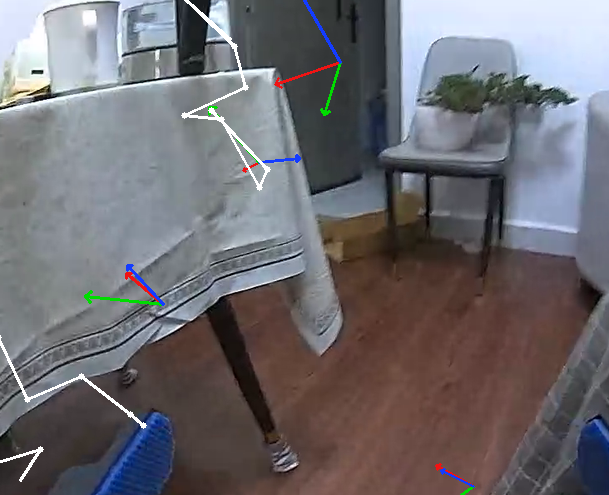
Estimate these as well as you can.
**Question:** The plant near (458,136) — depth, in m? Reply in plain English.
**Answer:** Maybe 1.62 m.

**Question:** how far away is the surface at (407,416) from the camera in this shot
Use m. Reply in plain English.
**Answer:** About 1.07 m.

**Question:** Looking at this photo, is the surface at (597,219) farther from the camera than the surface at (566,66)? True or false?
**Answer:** false

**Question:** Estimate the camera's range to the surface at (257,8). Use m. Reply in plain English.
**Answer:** I'd estimate 2.41 m.

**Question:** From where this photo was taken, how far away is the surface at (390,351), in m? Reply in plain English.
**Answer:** About 1.33 m.

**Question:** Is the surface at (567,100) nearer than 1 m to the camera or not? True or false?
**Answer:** false

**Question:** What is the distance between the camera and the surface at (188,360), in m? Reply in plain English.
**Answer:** It's about 1.36 m away.

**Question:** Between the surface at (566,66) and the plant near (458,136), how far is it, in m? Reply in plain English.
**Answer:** ~0.54 m

